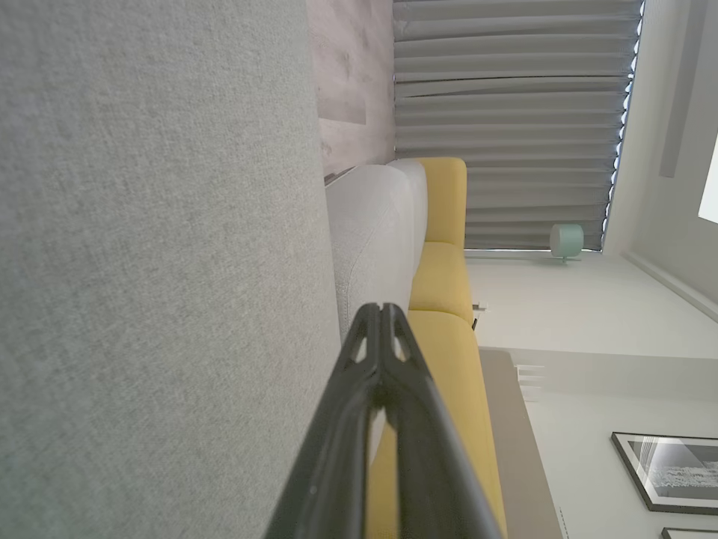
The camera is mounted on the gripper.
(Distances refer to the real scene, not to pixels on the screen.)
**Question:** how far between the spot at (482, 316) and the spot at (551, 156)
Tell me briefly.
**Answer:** Around 1.95 m, point to point.

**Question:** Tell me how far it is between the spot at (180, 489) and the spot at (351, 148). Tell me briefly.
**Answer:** Around 1.94 m, point to point.

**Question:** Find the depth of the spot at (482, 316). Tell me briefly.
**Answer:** Roughly 2.34 m from the viewpoint.

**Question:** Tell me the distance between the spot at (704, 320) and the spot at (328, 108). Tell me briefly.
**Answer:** About 2.58 m, straight-line.

